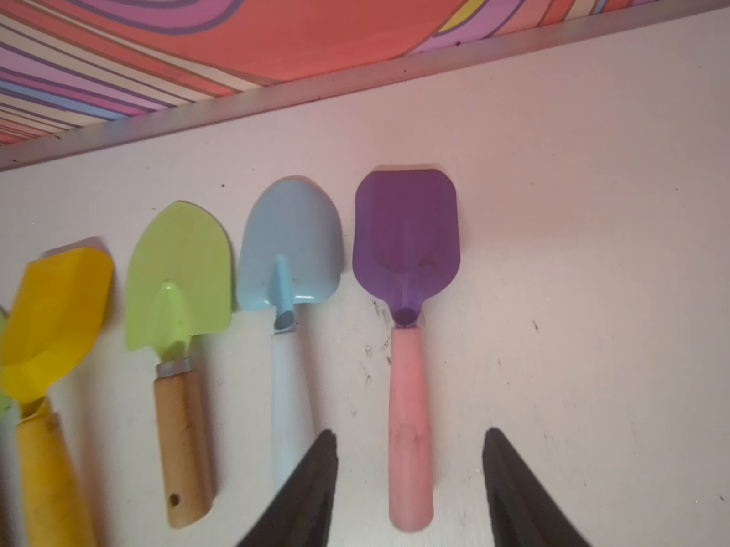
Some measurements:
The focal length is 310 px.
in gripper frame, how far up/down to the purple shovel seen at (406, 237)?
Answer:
Up: 0.022 m.
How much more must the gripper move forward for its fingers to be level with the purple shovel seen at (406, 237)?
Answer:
About 0.114 m.
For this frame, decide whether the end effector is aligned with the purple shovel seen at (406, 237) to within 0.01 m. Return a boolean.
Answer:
False
